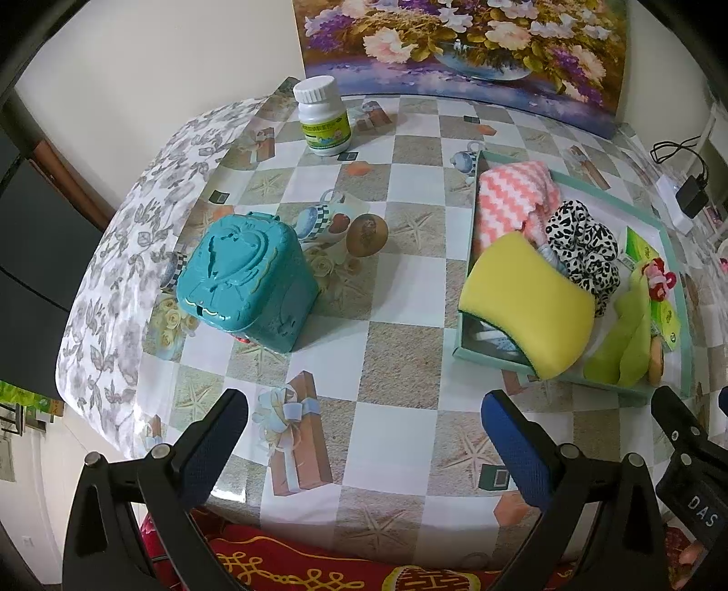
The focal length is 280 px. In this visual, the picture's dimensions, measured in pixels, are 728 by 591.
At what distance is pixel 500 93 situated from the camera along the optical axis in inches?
13.02

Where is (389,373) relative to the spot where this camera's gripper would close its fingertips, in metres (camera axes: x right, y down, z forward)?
(0.021, 0.014, 0.086)

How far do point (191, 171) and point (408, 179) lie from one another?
37.8cm

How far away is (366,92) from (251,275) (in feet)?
1.460

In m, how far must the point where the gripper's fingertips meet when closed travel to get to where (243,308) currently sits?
0.083

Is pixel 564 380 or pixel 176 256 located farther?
pixel 176 256

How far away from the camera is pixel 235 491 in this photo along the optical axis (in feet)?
0.611

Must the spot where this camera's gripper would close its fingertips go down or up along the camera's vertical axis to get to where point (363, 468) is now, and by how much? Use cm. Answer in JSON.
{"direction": "down", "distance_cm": 8.2}

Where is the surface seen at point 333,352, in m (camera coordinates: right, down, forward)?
(-0.024, 0.033, 0.229)

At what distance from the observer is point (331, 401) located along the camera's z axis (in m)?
0.213

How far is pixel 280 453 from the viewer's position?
0.198 meters

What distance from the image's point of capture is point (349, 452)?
19.3 cm

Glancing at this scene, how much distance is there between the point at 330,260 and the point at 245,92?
56.0 centimetres

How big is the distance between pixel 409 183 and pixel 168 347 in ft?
1.067

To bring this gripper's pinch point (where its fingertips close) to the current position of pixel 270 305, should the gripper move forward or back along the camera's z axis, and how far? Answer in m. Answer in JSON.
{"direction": "forward", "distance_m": 0.038}

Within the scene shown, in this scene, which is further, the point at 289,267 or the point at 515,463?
the point at 289,267

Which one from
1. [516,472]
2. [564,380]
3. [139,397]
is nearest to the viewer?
[516,472]

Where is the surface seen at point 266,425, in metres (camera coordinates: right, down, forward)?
(-0.080, 0.094, 0.210)

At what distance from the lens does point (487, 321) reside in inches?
7.16

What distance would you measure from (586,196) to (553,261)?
17.1 cm

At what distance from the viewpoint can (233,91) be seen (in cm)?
45.4

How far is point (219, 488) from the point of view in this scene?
188mm

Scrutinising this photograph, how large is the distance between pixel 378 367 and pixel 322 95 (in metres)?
0.294

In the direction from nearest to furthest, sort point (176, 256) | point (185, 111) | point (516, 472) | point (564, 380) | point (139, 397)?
point (516, 472) → point (564, 380) → point (139, 397) → point (176, 256) → point (185, 111)

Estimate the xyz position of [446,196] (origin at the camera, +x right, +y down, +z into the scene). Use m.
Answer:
(0.092, -0.127, 0.277)

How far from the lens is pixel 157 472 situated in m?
0.052

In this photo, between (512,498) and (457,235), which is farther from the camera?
(457,235)
